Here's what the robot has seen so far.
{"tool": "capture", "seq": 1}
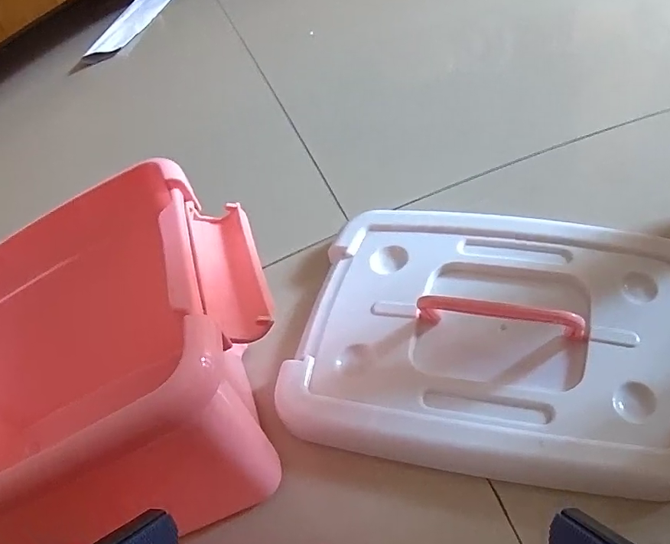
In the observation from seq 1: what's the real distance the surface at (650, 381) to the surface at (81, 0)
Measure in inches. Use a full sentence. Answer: Measured point to point, the surface at (650, 381) and the surface at (81, 0) are 64.6 inches apart.
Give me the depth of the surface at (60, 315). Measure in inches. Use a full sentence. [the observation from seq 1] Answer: The camera sees the surface at (60, 315) at a depth of 15.2 inches.
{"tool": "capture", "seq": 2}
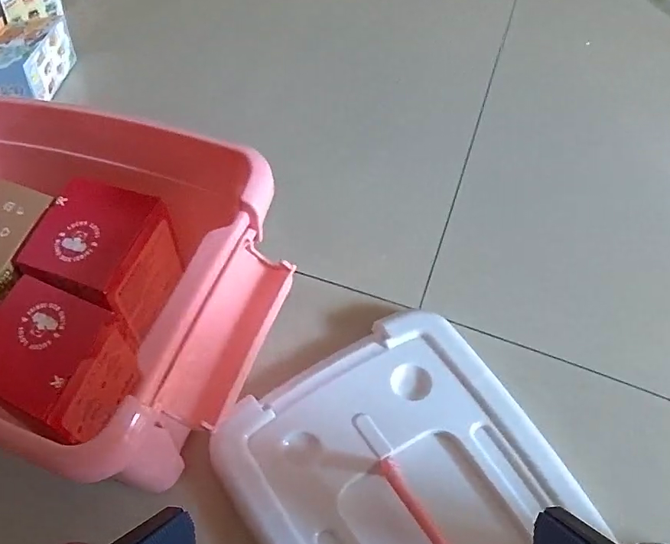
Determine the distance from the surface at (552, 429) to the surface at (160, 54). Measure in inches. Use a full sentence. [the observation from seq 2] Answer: The vector from the surface at (552, 429) to the surface at (160, 54) has a length of 22.5 inches.
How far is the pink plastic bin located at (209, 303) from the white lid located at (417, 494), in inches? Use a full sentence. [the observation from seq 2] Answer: The pink plastic bin located at (209, 303) and the white lid located at (417, 494) are 7.3 inches apart.
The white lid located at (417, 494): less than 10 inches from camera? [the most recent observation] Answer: no
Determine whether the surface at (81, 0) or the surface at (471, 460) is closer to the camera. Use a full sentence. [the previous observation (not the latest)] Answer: Between the surface at (81, 0) and the surface at (471, 460), the one that comes first in depth is the surface at (471, 460).
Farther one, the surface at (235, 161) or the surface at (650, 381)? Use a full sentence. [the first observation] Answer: Of the two, the surface at (235, 161) and the surface at (650, 381), the farther is the surface at (235, 161).
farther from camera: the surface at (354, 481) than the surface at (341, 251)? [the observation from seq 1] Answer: no
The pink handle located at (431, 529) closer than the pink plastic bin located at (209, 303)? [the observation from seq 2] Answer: no
